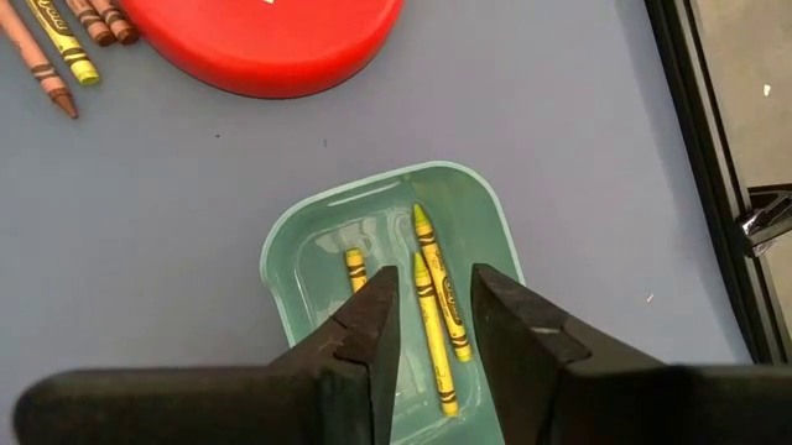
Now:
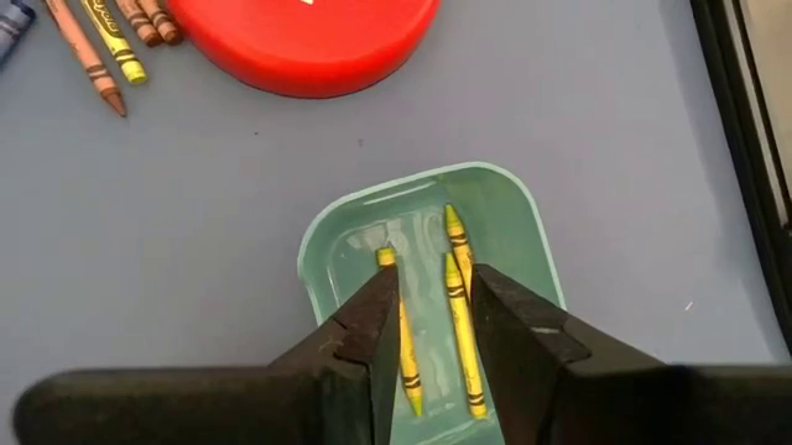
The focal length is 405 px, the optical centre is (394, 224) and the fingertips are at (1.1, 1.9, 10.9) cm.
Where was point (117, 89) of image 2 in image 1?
[67, 90]
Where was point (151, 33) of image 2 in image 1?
[103, 32]
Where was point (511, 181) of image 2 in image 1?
[475, 179]
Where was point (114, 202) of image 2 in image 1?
[65, 208]
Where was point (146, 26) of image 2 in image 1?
[97, 24]
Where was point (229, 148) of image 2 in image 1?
[189, 151]
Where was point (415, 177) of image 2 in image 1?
[380, 177]
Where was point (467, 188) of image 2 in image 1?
[433, 187]
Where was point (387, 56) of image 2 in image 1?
[352, 55]
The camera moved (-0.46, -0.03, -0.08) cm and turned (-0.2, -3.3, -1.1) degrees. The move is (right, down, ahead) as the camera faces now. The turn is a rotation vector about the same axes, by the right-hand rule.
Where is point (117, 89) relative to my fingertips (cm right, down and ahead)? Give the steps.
In image 1: (67, 90)
Lens distortion: small
Corrected for the turn = (67, 90) rotated by (0.2, 3.3, 1.1) degrees = (106, 88)
Parallax in x = 106 - 117 = -11 px
Pixels from centre = 106 - 394 = -288 px
Depth = (focal length * move right - pixels from centre * move ahead) / parallax = (405 * (-0.46) - (-288) * (-0.08)) / (-11) = (-186.3 - 23.04) / (-11) = -209.34 / (-11) = 19.0 cm
Right of the camera ~ -13.2 cm
Down from the camera ~ -6.4 cm
Offset = (right, down, depth) - fingertips = (-13.2, -6.4, 19.0) - (1.1, 1.9, 10.9) = (-14.3, -8.3, 8.1) cm
Would closing now pinch that exact spot? no
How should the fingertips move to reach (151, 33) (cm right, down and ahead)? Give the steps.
In image 1: (103, 32)
Lens distortion: small
Corrected for the turn = (103, 32) rotated by (0.2, 3.3, 1.1) degrees = (140, 32)
Parallax in x = 140 - 151 = -11 px
Pixels from centre = 140 - 394 = -254 px
Depth = (focal length * move right - pixels from centre * move ahead) / parallax = (405 * (-0.46) - (-254) * (-0.08)) / (-11) = (-186.3 - 20.32) / (-11) = -206.62 / (-11) = 18.8 cm
Right of the camera ~ -11.5 cm
Down from the camera ~ -8.9 cm
Offset = (right, down, depth) - fingertips = (-11.5, -8.9, 18.8) - (1.1, 1.9, 10.9) = (-12.6, -10.8, 7.9) cm
Would closing now pinch that exact spot? no
